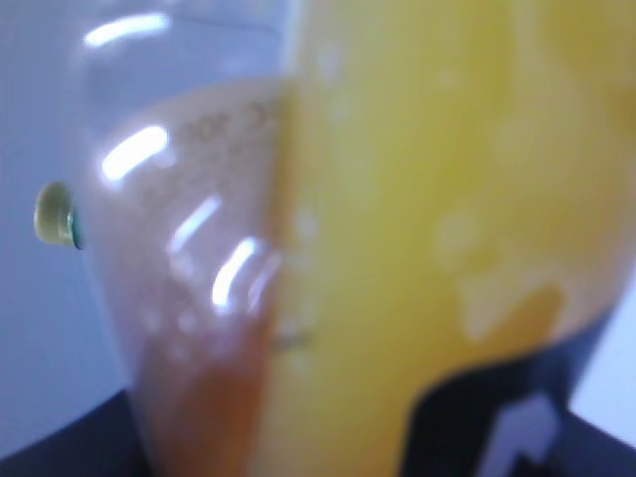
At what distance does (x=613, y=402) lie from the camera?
19.0cm

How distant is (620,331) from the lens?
0.189 meters

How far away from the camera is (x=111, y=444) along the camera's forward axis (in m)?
0.068

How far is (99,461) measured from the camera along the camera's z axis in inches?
2.47

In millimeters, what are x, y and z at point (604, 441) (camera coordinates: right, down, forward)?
(41, 31, 71)

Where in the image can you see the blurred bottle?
[397, 239]

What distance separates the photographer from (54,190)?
0.232 metres

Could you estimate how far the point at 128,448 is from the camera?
0.067 meters

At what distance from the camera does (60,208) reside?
0.757 ft

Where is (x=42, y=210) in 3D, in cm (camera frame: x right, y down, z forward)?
(-12.9, -0.7, 22.7)

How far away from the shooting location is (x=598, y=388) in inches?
7.79
